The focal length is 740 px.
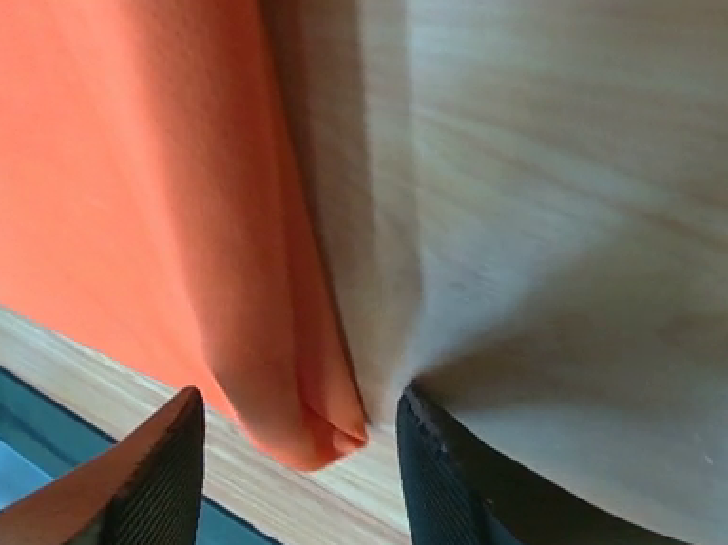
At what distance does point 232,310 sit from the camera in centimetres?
12.5

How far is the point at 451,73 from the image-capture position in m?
0.091

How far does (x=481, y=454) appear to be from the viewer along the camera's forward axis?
10.8 cm

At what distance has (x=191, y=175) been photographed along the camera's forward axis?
108 mm

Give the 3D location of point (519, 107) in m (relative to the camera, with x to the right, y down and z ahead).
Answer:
(0.018, -0.019, 0.089)

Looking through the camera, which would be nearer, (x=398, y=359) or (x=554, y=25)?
(x=554, y=25)

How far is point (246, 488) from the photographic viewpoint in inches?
9.75

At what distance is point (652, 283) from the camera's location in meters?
0.095

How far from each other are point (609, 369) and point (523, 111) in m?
0.042

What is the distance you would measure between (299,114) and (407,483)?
0.077 metres

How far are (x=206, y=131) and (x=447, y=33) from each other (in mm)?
36

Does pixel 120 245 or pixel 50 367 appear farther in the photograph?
pixel 50 367

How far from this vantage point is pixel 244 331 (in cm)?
12.8

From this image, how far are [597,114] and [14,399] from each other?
1.204 ft

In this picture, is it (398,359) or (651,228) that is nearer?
(651,228)

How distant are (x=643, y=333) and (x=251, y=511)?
19.3 centimetres

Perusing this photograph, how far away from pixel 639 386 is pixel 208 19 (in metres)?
0.078

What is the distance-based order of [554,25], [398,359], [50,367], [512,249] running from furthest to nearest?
[50,367], [398,359], [512,249], [554,25]

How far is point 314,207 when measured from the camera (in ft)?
0.409

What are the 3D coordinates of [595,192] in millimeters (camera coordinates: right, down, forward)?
(28, -9, 91)

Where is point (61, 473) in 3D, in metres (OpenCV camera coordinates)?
(-0.175, 0.117, 0.409)

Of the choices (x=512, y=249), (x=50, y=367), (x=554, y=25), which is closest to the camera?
(x=554, y=25)

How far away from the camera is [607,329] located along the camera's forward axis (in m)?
0.104
